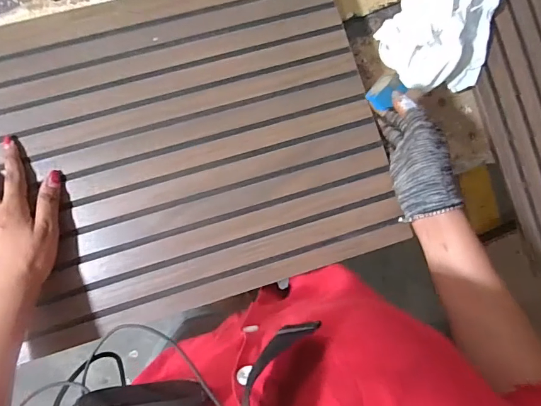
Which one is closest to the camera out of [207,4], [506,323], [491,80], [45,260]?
[506,323]

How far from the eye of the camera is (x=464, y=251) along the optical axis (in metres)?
0.378

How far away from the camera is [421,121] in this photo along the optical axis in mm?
394

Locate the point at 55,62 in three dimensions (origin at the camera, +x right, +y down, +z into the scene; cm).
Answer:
(-26.2, -17.4, 49.2)

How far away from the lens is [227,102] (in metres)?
0.488

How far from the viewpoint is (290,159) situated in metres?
0.483

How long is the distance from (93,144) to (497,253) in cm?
189.6

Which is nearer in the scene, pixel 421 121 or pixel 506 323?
pixel 506 323

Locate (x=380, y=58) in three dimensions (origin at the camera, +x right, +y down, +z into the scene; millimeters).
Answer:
(162, -213, 555)

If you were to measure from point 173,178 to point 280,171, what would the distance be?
0.422ft

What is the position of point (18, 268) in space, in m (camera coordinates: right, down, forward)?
(-0.254, 0.065, 0.426)

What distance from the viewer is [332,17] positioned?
486mm

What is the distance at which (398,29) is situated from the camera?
534mm

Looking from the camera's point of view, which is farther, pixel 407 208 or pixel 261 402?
pixel 407 208

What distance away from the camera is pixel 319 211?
47.9 centimetres

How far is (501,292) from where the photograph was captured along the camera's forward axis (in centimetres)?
35.9

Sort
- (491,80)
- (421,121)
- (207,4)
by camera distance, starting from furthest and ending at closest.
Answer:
(491,80), (207,4), (421,121)

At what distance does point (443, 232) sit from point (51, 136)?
0.460 meters

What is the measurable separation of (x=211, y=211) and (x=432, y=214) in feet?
0.825

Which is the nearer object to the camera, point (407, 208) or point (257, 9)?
point (407, 208)

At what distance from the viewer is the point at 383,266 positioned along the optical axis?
1.828 ft

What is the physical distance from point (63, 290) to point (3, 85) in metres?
0.262

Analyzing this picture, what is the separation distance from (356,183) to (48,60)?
1.327ft
